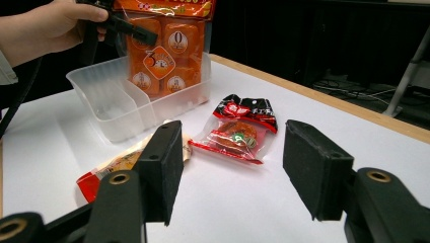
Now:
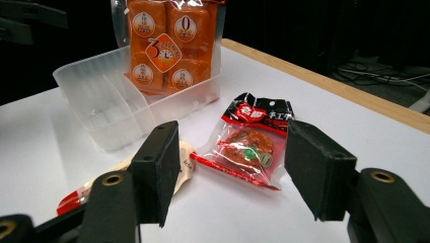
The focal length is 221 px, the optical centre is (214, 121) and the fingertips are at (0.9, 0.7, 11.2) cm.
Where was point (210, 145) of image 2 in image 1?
[204, 134]
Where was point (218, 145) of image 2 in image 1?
[211, 133]
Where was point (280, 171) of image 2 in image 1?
[262, 152]
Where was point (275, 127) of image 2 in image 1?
[257, 119]
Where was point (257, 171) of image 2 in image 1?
[244, 152]
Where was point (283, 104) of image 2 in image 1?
[263, 102]
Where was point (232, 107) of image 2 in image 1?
[221, 106]
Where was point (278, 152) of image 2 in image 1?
[260, 137]
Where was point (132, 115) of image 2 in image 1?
[137, 110]
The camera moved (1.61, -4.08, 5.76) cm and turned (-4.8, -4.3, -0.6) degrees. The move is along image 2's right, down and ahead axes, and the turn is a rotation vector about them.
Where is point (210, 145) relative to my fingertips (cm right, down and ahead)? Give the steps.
Match in image 1: (204, 134)
Lens distortion: small
Without the rotation = (204, 134) rotated by (4.8, 4.3, 0.6) degrees = (221, 115)
Shift in y = 115 − 145 = -30 px
Pixels from centre = 115 − 121 = -6 px
Depth = (focal length × move down − pixels from centre × move ahead) ÷ shift = (221 × (-4.08) − (-6) × 5.76) ÷ (-30) = (-901.68 − (-34.56)) ÷ (-30) = -867.12 ÷ (-30) = 28.9 cm
Right of the camera = (x − centre x) × depth ÷ focal length = (210 − 214) × 28.9 ÷ 221 = -0.5 cm
Down from the camera = (y − centre y) × depth ÷ focal length = (145 − 121) × 28.9 ÷ 221 = 3.1 cm
From the fingertips = (right, down, depth) − fingertips = (-0.5, 3.1, 28.9) − (0.9, 0.7, 11.2) = (-1.4, 2.4, 17.7) cm
Between the fingers? no
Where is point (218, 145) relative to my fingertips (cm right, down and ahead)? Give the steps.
Match in image 1: (211, 133)
Lens distortion: small
Without the rotation = (211, 133) rotated by (4.8, 4.3, 0.6) degrees = (228, 115)
Shift in y = 115 − 145 = -30 px
Pixels from centre = 115 − 121 = -6 px
Depth = (focal length × move down − pixels from centre × move ahead) ÷ shift = (221 × (-4.08) − (-6) × 5.76) ÷ (-30) = (-901.68 − (-34.56)) ÷ (-30) = -867.12 ÷ (-30) = 28.9 cm
Right of the camera = (x − centre x) × depth ÷ focal length = (218 − 214) × 28.9 ÷ 221 = 0.5 cm
Down from the camera = (y − centre y) × depth ÷ focal length = (145 − 121) × 28.9 ÷ 221 = 3.1 cm
From the fingertips = (right, down, depth) − fingertips = (0.5, 3.1, 28.9) − (0.9, 0.7, 11.2) = (-0.4, 2.4, 17.7) cm
Between the fingers? no
